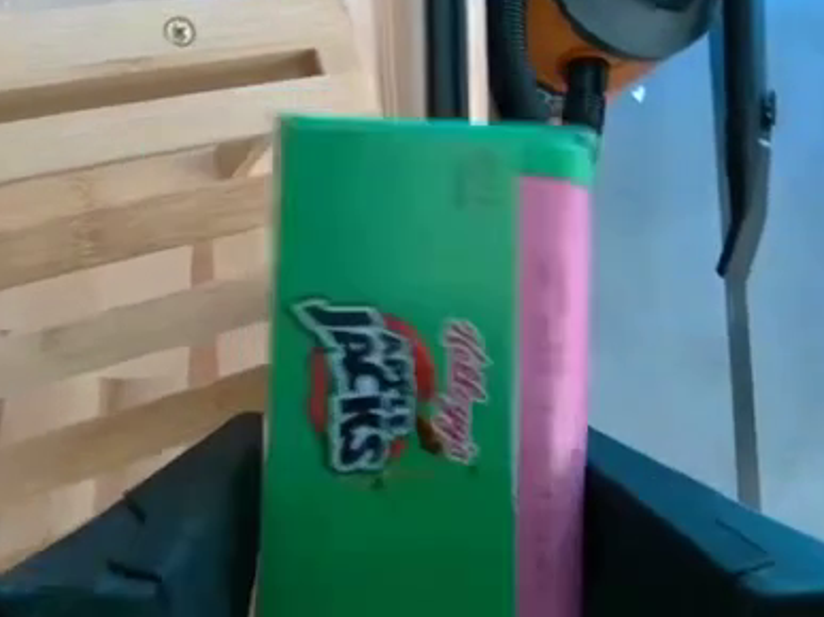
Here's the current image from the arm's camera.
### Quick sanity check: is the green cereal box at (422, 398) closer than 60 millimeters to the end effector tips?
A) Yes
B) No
A

